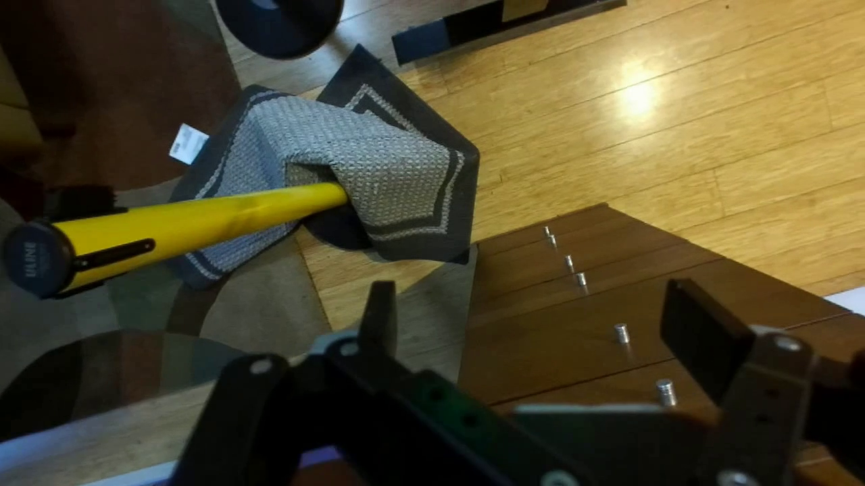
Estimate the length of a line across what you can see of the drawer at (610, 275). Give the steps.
Physical size ≈ 34.0 cm
Edges: (469, 316), (705, 249)
Size in the image = √((705 - 469)² + (316 - 249)²) = 245 px
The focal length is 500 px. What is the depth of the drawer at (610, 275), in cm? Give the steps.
Depth = focal length · physical size / size in the image = 500 · 34.0 / 245 = 69.4 cm
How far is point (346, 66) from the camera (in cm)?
132.9
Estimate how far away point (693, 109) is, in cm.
124.5
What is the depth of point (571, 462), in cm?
7.3
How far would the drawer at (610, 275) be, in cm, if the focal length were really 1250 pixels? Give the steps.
Depth = focal length · physical size / size in the image = 1250 · 34.0 / 245 = 173.5 cm
